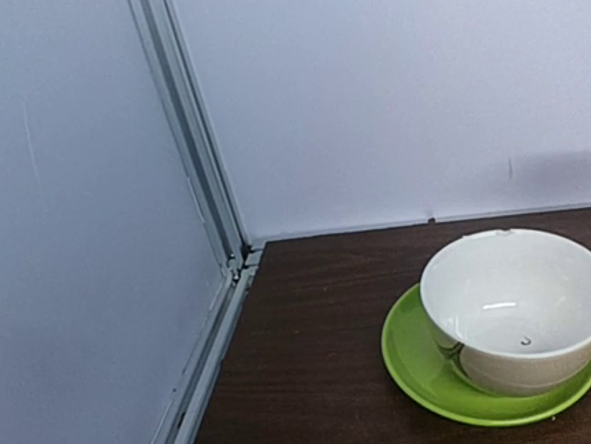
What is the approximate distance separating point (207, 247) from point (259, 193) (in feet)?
0.268

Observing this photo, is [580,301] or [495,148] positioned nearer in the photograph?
[580,301]

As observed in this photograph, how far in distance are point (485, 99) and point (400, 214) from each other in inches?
6.00

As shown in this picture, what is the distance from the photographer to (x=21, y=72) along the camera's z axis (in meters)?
0.245

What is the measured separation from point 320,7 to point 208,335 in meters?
0.320

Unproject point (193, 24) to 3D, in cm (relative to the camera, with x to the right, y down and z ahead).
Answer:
(-9.9, -19.9, 42.8)

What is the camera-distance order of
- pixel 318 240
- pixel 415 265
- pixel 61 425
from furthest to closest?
1. pixel 318 240
2. pixel 415 265
3. pixel 61 425

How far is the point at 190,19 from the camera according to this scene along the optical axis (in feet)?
1.400

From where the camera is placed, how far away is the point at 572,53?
1.252ft

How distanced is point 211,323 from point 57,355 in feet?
0.612

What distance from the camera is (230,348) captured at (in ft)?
1.173

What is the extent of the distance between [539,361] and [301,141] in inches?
13.04

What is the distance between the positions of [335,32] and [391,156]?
0.448 feet

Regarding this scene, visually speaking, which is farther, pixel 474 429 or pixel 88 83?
pixel 88 83

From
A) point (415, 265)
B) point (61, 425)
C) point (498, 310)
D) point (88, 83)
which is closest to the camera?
point (61, 425)

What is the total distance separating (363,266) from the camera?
16.47 inches

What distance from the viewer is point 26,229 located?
0.784 ft

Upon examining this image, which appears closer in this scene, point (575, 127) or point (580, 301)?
point (580, 301)

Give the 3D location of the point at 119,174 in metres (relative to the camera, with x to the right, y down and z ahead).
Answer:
(-0.138, -0.039, 0.345)

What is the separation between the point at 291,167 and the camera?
19.10 inches

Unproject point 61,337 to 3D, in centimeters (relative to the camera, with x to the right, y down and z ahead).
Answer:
(-14.4, 6.9, 25.2)

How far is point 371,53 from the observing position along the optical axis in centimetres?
42.0

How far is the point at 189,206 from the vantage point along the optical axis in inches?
18.14
